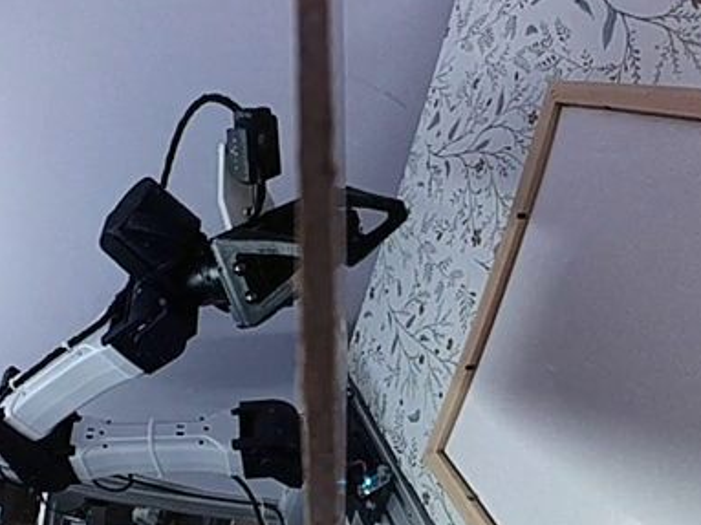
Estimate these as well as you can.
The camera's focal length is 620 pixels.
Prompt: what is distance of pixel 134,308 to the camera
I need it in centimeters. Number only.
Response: 52.8

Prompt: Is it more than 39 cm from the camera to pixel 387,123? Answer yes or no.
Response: yes

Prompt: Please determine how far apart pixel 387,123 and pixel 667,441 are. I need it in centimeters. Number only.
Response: 59.7

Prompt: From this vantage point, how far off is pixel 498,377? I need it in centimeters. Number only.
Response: 47.6

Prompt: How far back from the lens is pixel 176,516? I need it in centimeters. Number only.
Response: 143.3

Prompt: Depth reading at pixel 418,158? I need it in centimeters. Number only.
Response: 76.2

